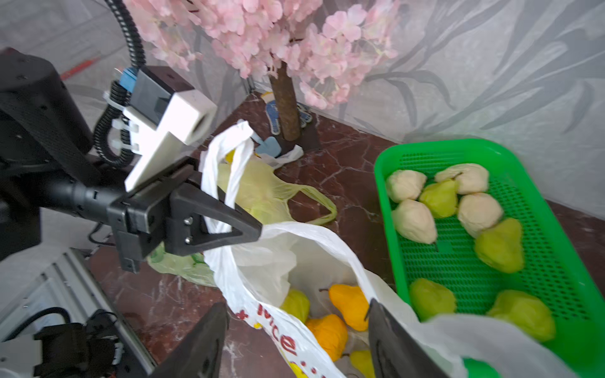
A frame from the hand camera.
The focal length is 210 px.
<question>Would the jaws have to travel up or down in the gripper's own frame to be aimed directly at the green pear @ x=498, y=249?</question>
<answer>Down.</answer>
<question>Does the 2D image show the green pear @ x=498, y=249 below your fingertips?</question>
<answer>No.</answer>
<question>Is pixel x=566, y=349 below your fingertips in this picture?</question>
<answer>Yes.</answer>
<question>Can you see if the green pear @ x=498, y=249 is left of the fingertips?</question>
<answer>No.</answer>
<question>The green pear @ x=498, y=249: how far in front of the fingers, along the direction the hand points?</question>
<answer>Around 22.7 cm.</answer>
